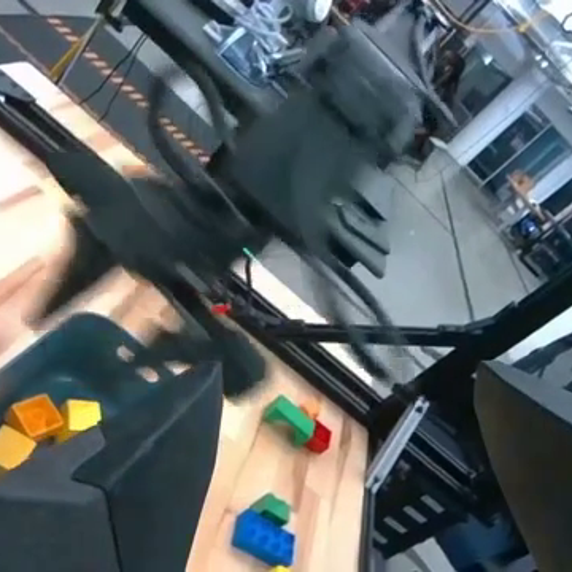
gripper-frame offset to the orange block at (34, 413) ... 0.24 meters left / 0.19 meters down / 0.27 meters forward
